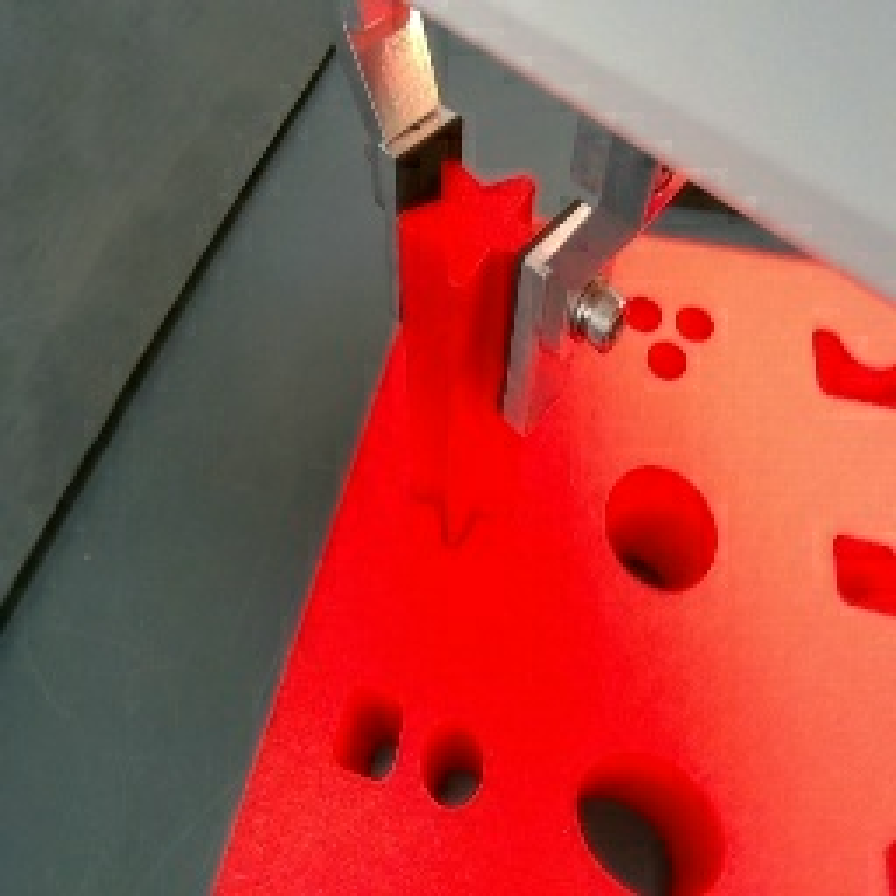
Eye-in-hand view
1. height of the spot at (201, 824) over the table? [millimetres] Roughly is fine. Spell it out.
Zero millimetres.
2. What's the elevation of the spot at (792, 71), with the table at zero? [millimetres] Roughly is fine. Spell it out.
One hundred seventy-nine millimetres.
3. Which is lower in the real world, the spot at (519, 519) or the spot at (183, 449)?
The spot at (183, 449).
